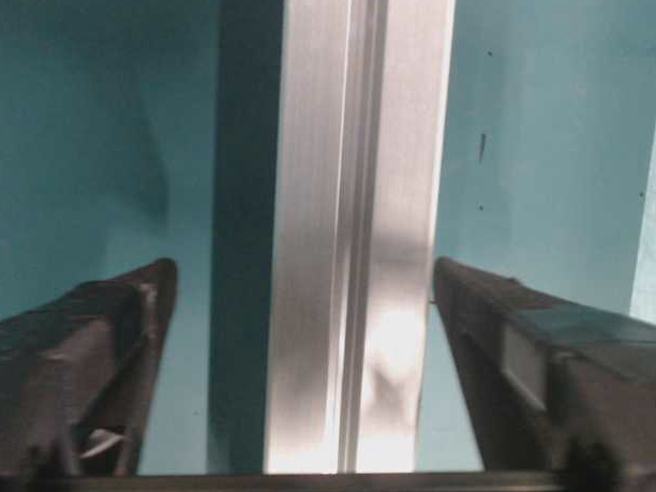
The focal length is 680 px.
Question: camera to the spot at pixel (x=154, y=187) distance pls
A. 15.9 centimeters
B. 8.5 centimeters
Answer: A

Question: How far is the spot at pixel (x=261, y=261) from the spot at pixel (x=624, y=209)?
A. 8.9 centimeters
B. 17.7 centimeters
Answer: A

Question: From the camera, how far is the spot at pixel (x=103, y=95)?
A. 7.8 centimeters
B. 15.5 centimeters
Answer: B

